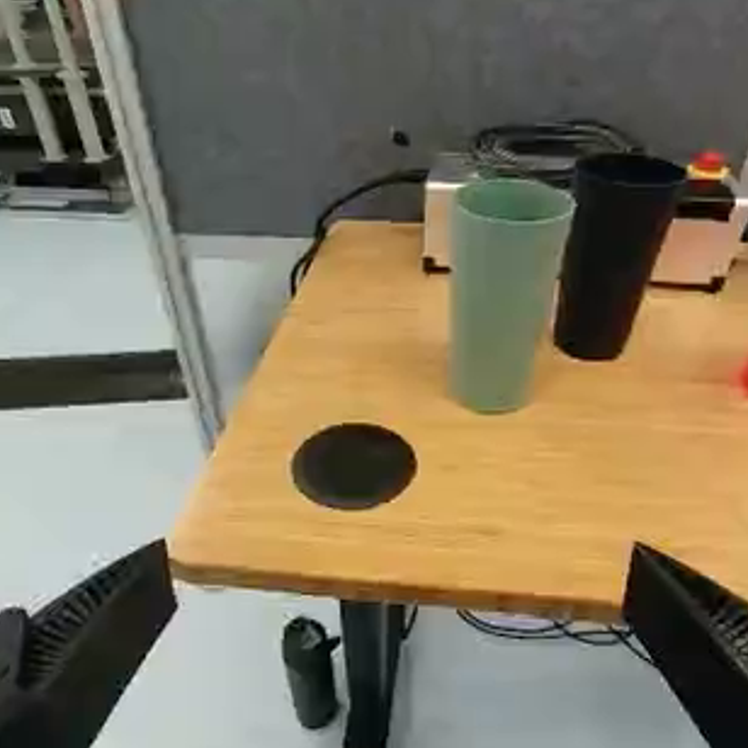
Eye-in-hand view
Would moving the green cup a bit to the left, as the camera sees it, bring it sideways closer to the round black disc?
Yes.
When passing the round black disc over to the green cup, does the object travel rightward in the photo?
Yes.
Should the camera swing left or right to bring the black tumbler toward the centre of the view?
Right.
